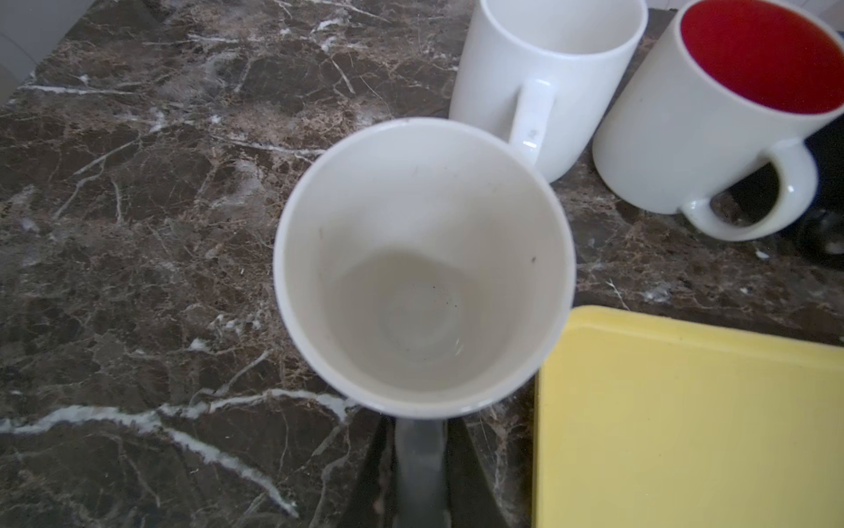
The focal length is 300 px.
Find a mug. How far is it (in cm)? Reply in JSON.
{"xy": [546, 56], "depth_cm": 12.8}
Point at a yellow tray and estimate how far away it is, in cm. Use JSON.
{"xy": [690, 420], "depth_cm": 15.3}
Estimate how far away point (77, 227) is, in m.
0.194
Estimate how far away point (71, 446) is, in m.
0.150
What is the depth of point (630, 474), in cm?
14.5
